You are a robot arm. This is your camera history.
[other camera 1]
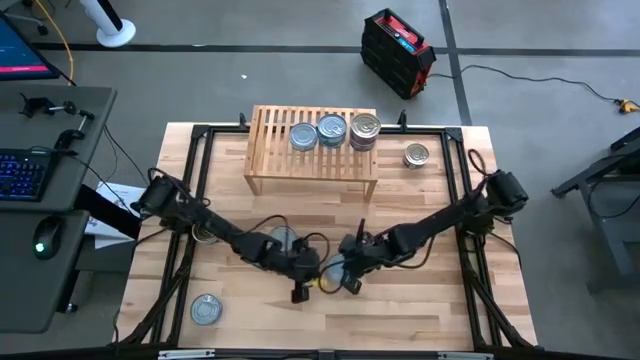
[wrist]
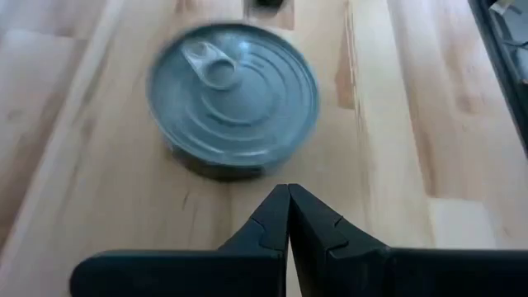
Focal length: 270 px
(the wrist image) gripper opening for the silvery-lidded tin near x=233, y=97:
3.4 in
